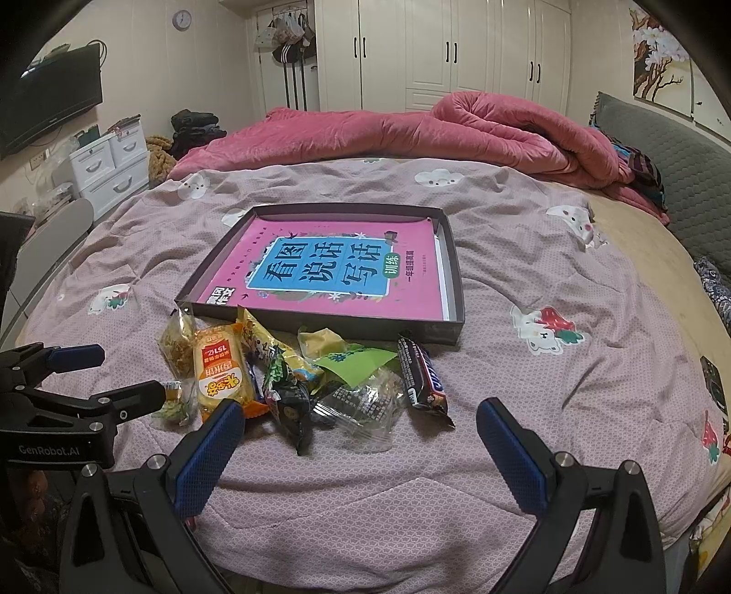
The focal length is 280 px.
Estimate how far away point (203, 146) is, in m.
0.804
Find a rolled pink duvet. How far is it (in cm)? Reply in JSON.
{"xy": [457, 133], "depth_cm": 64.4}
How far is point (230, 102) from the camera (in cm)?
205.2
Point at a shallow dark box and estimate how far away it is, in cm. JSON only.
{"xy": [320, 326], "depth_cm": 25.1}
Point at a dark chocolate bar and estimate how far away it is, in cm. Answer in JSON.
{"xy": [423, 375], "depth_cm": 20.3}
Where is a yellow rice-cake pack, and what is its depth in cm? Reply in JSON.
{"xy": [219, 375], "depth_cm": 18.7}
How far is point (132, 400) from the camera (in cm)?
10.8
